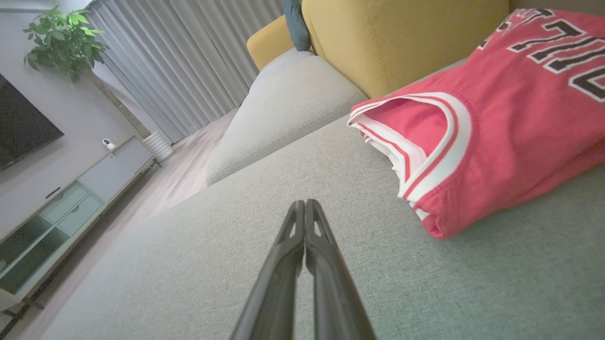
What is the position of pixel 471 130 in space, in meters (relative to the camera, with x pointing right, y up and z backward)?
(0.119, 0.041, -0.162)

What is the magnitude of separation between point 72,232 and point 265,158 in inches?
90.24

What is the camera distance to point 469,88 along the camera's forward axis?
18.0cm

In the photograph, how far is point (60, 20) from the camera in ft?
7.702

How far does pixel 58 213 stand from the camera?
1.787 m

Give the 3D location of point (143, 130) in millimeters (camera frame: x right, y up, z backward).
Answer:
(-2201, 807, -3171)

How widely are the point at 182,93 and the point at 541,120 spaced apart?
4.235m

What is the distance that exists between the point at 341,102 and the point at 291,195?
423 mm

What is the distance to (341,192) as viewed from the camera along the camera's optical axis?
260 millimetres

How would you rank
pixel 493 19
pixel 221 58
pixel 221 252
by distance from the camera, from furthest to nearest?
pixel 221 58 > pixel 493 19 > pixel 221 252

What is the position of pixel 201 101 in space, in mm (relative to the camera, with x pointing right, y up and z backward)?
(-1603, 1382, -3664)

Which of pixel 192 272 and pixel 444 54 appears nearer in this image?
pixel 192 272

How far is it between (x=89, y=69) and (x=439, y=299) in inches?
157.10

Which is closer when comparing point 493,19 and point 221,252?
point 221,252

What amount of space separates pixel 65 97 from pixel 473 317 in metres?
3.854

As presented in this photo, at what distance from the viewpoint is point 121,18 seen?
2.986 m

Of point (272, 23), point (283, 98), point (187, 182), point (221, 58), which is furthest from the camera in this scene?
point (221, 58)

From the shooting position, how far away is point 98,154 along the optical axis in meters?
2.646

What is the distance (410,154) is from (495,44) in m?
0.121

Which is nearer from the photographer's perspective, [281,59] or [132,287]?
[132,287]

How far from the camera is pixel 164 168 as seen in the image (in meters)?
2.843

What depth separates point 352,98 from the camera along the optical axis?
629mm

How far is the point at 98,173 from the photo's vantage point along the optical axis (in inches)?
86.80
